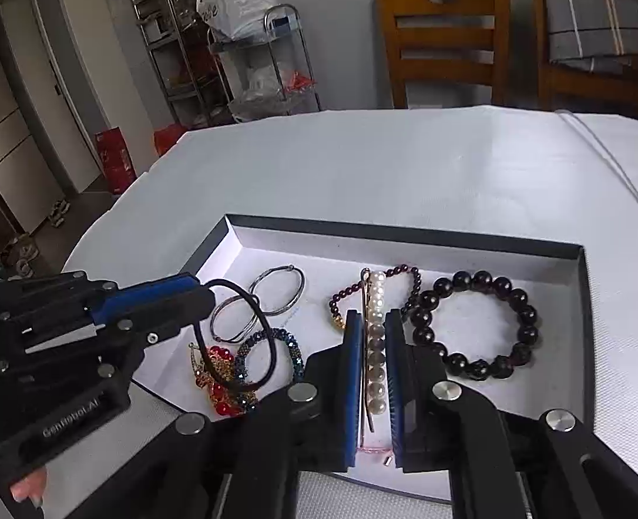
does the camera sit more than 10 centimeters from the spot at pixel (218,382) yes
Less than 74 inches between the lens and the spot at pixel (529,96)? yes
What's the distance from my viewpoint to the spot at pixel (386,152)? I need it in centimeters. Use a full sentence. From the viewpoint of this photo, the spot at pixel (386,152) is 40.2 centimeters away.
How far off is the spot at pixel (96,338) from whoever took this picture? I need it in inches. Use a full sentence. The distance between the lens and the spot at pixel (96,338) is 4.9 inches.
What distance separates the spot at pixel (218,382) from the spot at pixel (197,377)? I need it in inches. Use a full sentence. The spot at pixel (218,382) and the spot at pixel (197,377) are 0.7 inches apart.
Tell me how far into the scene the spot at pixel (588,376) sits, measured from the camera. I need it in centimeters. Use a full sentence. In this image, the depth of the spot at pixel (588,376) is roughly 14.2 centimeters.
